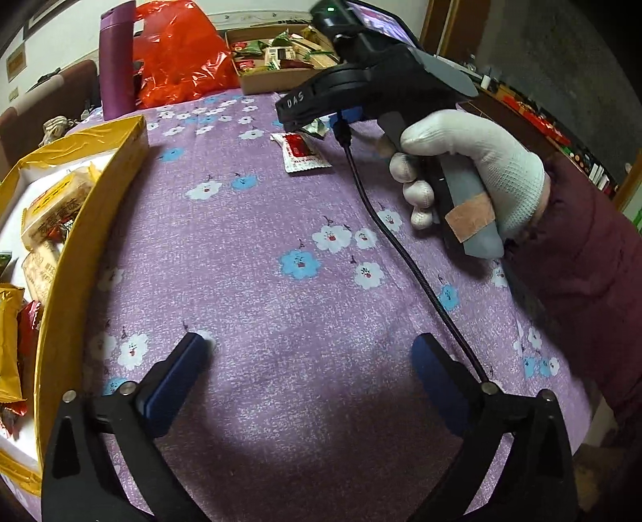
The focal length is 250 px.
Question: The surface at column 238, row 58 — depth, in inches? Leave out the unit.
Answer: 14

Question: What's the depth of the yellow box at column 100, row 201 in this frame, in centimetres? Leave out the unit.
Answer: 12

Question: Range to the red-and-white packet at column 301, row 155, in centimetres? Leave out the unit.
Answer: 20

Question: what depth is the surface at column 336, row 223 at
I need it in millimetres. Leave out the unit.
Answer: 172

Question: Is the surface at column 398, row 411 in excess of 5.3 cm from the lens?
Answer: yep

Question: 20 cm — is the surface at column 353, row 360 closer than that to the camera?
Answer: yep

